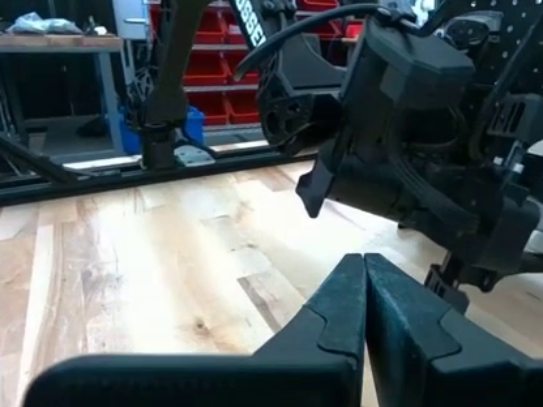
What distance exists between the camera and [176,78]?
60.2 centimetres

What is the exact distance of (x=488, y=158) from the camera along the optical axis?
279 millimetres

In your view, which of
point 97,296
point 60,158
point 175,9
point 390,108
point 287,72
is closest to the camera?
point 390,108

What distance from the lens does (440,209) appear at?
0.258 meters

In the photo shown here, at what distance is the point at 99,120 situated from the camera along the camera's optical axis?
338.8 cm

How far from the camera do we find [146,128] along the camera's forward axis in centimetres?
66.8

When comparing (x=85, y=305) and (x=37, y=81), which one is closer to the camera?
(x=85, y=305)

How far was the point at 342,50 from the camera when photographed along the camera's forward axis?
13.925 ft

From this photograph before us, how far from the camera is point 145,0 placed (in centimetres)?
348.2

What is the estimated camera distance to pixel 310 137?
318 millimetres

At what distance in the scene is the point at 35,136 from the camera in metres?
3.175

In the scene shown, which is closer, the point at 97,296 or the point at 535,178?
the point at 535,178

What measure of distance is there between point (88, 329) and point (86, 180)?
1.153 ft

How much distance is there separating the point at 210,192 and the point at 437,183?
438mm

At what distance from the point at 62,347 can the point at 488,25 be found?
0.422 meters

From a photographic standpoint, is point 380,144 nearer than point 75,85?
Yes

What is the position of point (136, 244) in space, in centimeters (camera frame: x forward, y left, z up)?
(50.9, 15.3, -4.7)

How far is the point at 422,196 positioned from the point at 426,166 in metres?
0.025

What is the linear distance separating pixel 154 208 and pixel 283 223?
19.2cm

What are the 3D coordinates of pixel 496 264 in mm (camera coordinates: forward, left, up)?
(258, -146, -40)

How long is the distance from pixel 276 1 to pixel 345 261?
329 millimetres

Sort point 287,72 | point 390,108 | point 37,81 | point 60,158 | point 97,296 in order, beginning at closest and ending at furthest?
1. point 390,108
2. point 287,72
3. point 97,296
4. point 60,158
5. point 37,81

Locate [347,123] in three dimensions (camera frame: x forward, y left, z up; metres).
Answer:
(0.283, -0.053, 0.055)
